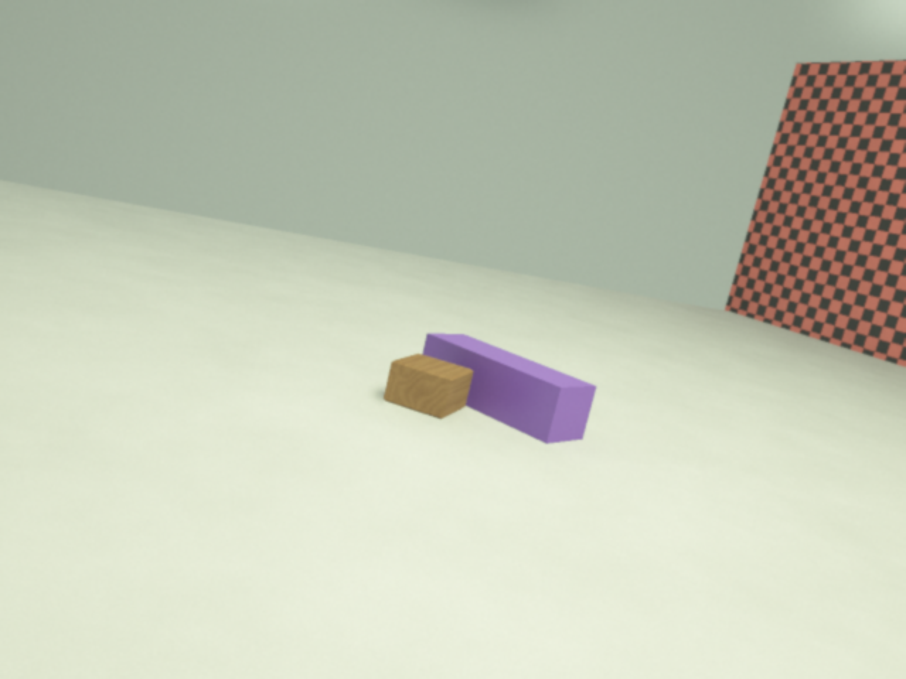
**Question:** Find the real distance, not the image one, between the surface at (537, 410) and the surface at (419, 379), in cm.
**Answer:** 6

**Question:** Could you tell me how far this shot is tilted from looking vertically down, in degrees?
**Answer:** 80

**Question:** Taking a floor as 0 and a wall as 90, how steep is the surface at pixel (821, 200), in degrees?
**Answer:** 90

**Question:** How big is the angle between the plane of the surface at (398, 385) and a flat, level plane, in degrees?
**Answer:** 90

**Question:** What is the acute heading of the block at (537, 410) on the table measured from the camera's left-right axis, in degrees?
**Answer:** 44

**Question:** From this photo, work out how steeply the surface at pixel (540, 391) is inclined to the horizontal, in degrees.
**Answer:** 90

